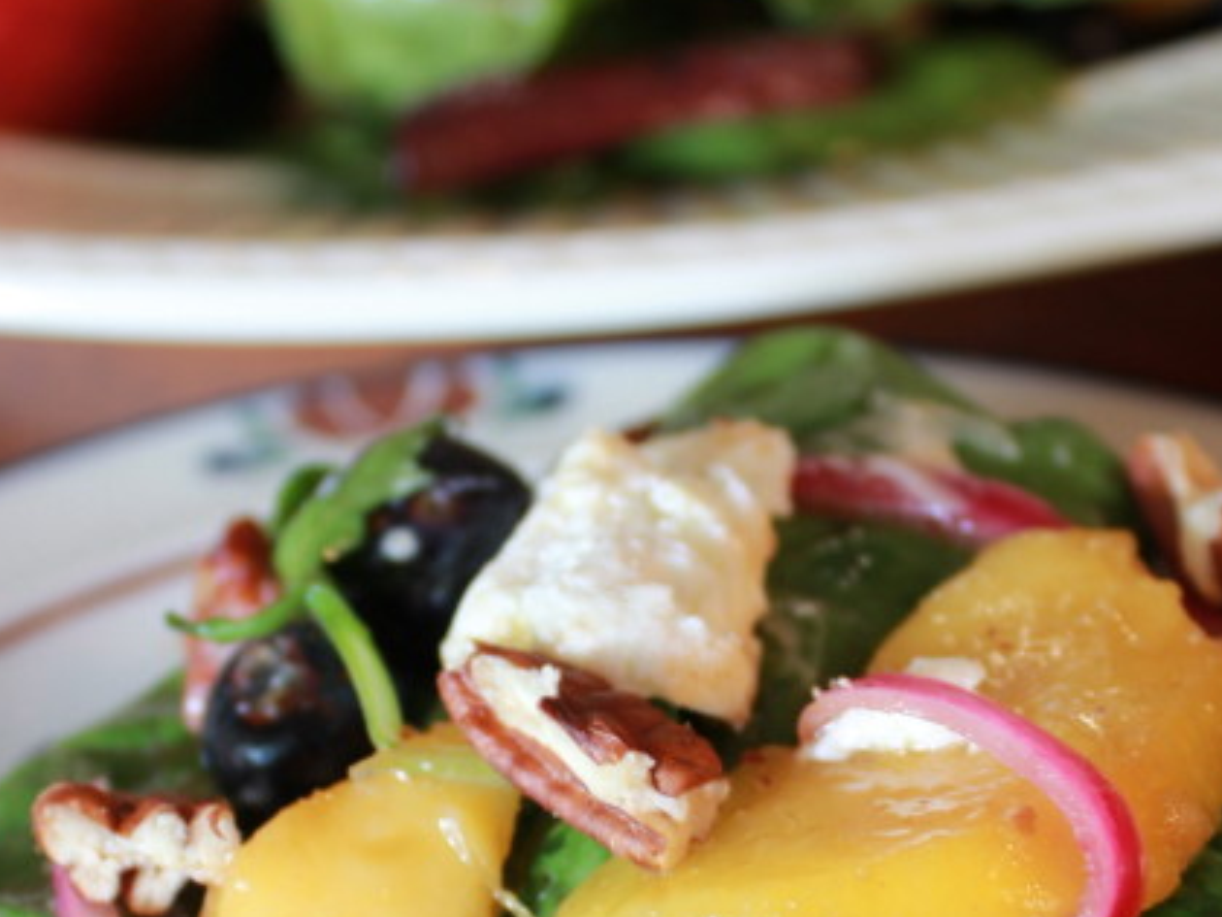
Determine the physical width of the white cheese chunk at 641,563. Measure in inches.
0.9
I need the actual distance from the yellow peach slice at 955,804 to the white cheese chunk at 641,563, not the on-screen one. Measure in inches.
1.3
